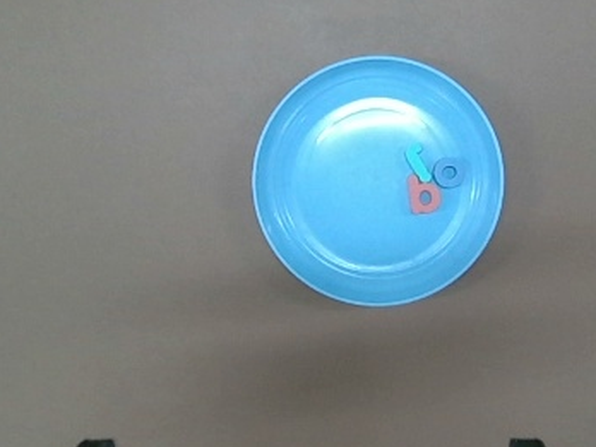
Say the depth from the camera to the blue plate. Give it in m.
0.537 m.
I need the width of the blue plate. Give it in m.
0.197 m.
